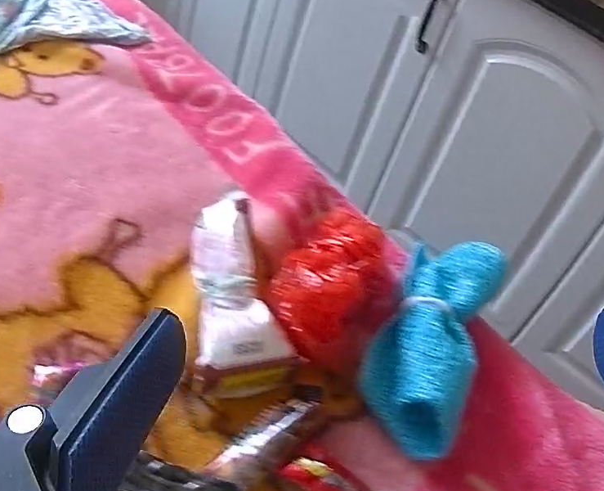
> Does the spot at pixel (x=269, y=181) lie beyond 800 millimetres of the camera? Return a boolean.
False
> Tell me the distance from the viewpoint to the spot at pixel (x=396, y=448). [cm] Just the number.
25.8
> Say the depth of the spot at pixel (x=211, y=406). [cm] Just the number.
25.2
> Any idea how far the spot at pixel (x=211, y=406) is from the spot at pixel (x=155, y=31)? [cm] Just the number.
43.8
